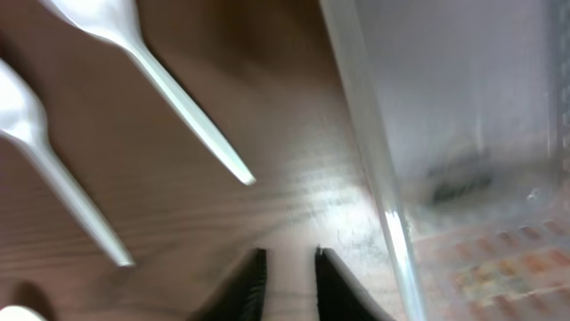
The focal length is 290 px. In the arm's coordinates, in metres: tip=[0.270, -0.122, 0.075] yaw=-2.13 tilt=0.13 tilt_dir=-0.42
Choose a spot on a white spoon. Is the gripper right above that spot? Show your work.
White spoon: at (22, 116)
Where the gripper would land: (288, 167)
Offset right in the image ≈ -0.159 m
Offset up in the image ≈ 0.031 m
Image right, in the arm's axes = (cos(yaw), sin(yaw)) = (cos(-2.13), sin(-2.13)) = (-0.531, -0.848)
Image up, in the arm's axes = (-sin(yaw), cos(yaw)) = (0.848, -0.531)
Move = offset right × image right + offset up × image up = -0.159 × (-0.531, -0.848) + 0.031 × (0.848, -0.531) = (0.111, 0.118) m
Goal = tip + move = (0.270, -0.122) + (0.111, 0.118) = (0.381, -0.004) m
Distance to move = √(0.111² + 0.118²) = 0.162 m
Lined up (within 0.02 m)? 0.162 ≥ 0.02, so no
